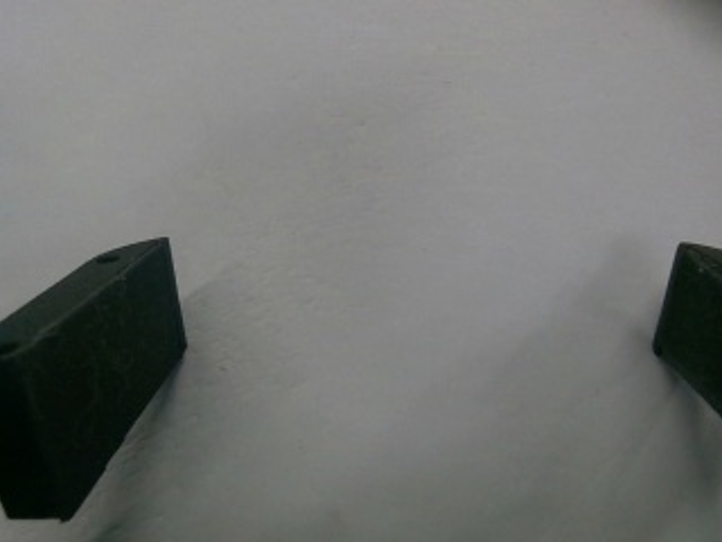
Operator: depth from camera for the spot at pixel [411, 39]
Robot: 13.0 centimeters
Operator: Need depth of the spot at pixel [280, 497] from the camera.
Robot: 8.6 centimeters
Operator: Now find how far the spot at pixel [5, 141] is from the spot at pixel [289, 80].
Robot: 6.8 centimeters
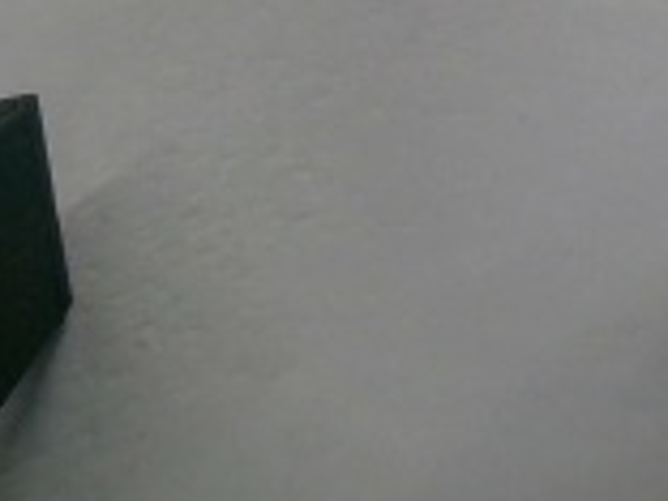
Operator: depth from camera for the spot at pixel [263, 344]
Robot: 9.8 centimeters
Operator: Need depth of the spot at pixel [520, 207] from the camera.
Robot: 10.0 centimeters
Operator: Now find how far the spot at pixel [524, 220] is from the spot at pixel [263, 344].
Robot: 3.0 centimeters
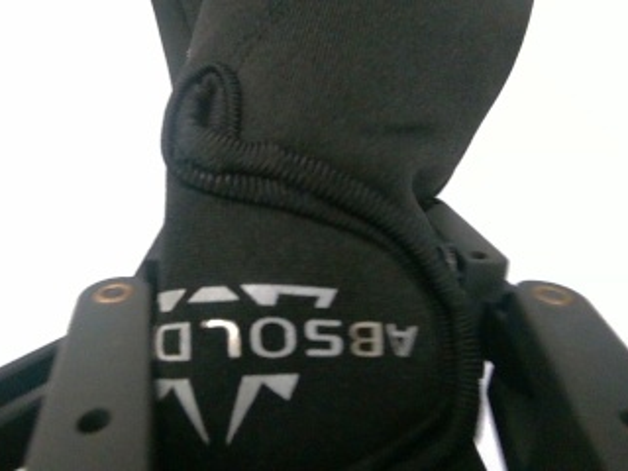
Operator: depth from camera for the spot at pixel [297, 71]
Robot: 7.3 centimeters
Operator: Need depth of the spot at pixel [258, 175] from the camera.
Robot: 7.1 centimeters
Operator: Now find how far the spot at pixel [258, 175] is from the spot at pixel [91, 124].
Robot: 6.9 centimeters
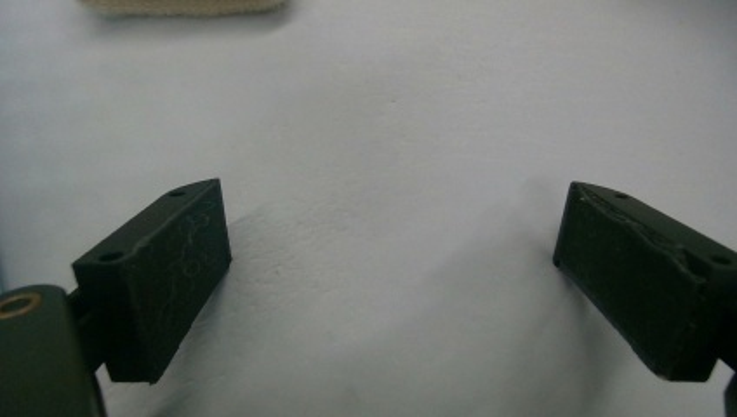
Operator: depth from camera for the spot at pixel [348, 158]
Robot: 11.3 centimeters
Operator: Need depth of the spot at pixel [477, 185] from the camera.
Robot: 11.0 centimeters
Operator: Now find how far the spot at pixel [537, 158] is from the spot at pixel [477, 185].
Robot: 2.2 centimeters
